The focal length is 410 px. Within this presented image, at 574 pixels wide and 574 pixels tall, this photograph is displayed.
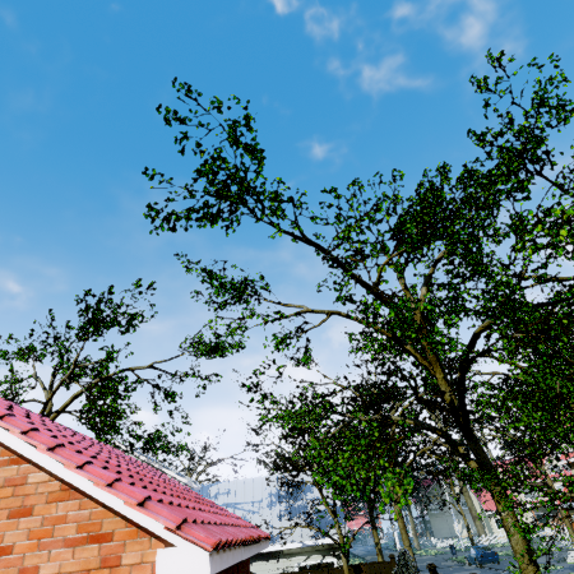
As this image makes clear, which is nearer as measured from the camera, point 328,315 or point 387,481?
point 387,481

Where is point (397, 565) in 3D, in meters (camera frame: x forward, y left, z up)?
(18.54, -4.41, -11.19)

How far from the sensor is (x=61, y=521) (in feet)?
17.8

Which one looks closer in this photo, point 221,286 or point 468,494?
point 221,286

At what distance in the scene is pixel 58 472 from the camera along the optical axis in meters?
5.40

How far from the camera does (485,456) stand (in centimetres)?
1422

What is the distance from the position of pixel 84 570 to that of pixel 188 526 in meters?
1.33

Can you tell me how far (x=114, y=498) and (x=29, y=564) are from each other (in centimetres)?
125

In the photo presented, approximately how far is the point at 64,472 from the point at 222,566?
93.7 inches

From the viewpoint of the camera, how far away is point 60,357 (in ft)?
73.9

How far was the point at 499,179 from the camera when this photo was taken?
41.4 feet

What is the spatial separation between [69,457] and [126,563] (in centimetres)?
147

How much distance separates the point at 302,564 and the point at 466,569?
2464cm

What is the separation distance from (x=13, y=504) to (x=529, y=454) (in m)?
26.1

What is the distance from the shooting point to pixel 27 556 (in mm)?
5246

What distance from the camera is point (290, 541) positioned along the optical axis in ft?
70.4

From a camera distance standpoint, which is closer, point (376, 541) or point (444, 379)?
point (444, 379)

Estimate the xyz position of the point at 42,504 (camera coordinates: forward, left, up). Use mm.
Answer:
(5504, 3208, -2781)

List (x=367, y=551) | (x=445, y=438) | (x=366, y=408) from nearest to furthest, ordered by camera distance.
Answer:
(x=445, y=438), (x=366, y=408), (x=367, y=551)

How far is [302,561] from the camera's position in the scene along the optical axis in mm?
21433

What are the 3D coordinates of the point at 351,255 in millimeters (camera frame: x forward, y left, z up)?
(17353, -2650, 1465)

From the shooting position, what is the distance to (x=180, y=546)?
503 centimetres

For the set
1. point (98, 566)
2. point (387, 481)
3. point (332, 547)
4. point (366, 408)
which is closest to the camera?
point (98, 566)
